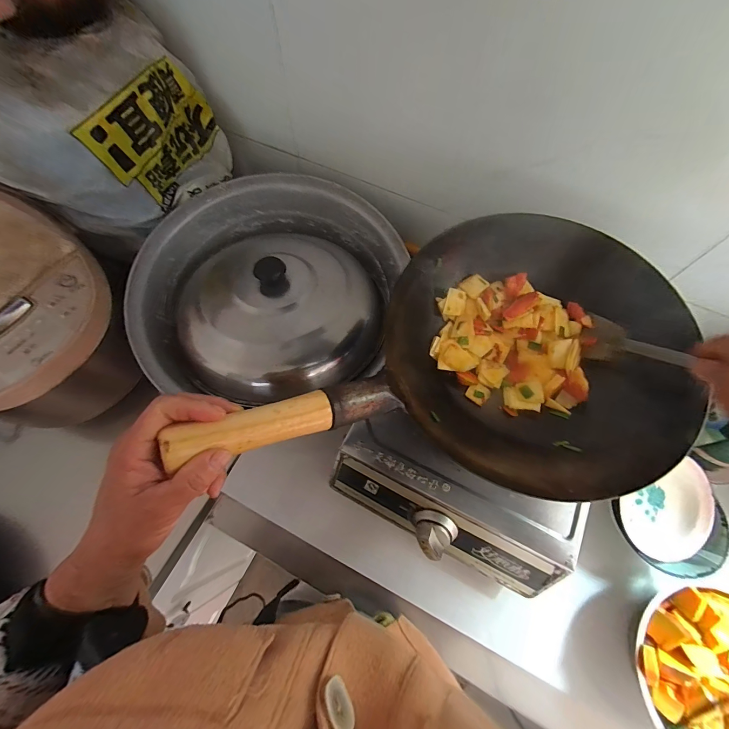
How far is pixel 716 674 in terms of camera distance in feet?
1.18

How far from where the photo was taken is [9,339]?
0.36m

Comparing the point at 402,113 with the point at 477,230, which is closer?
the point at 477,230

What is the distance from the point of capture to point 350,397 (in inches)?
11.37

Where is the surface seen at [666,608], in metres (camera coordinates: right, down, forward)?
(0.361, 0.292, 0.402)

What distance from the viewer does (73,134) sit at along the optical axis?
37.6 cm

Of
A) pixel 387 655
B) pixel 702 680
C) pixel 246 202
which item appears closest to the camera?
pixel 387 655

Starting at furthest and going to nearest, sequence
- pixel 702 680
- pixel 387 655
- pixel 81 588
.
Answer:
pixel 702 680, pixel 81 588, pixel 387 655

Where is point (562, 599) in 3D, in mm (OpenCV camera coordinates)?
(271, 321, 461)

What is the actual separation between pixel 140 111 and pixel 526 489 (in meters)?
0.62

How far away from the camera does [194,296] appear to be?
464mm

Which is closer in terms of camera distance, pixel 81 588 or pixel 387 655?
pixel 387 655

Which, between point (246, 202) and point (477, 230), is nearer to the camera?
point (477, 230)

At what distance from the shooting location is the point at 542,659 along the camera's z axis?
0.44m

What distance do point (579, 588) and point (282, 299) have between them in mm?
563

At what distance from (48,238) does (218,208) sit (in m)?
0.21

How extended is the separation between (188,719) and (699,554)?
562 millimetres

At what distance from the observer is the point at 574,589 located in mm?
461

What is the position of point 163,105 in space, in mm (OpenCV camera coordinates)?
(-269, -347, 450)

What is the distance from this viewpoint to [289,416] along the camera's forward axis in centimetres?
26.4

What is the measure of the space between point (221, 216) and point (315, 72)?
0.25 meters

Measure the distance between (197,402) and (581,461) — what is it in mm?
352

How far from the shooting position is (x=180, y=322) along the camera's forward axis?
18.05 inches
